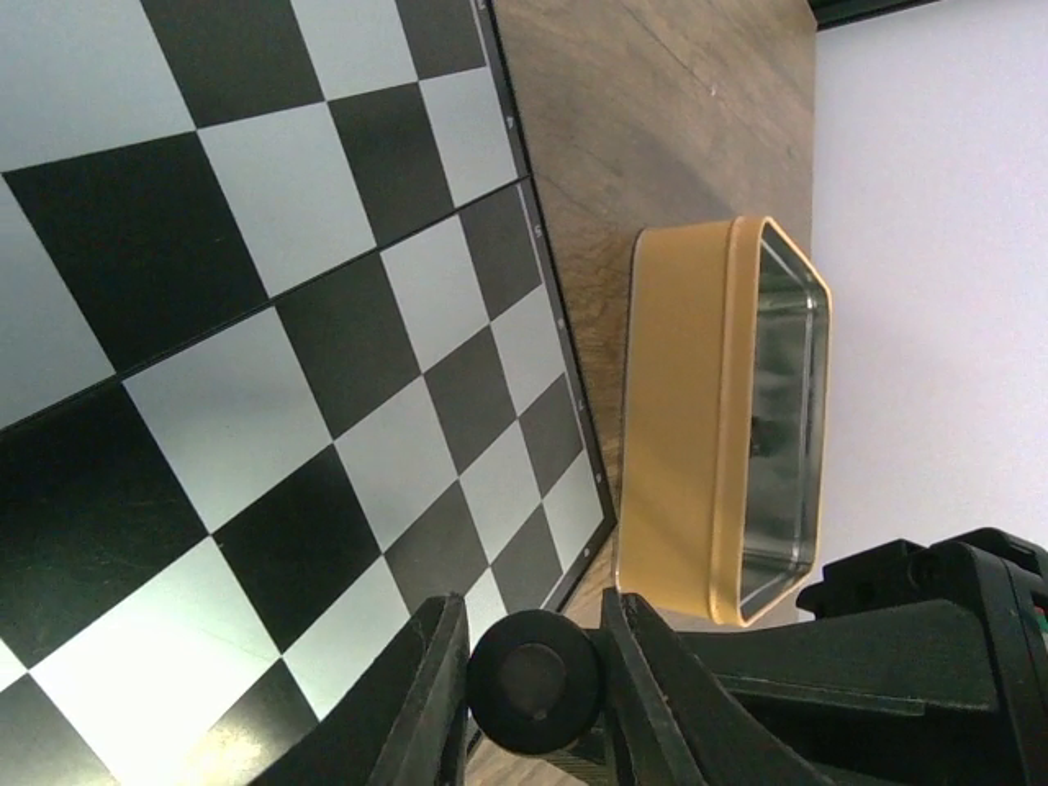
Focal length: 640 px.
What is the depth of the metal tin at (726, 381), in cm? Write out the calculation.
Real span: about 17.2 cm
Opposite edges: (712, 619), (736, 219)
Apparent span = sqrt((736 - 712)^2 + (619 - 219)^2) = 401 px
Depth = focal length * real span / apparent span = 640 * 17.2 / 401 = 27.5 cm
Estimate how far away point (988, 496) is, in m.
0.610
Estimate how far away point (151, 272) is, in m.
0.106
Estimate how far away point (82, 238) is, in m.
0.097
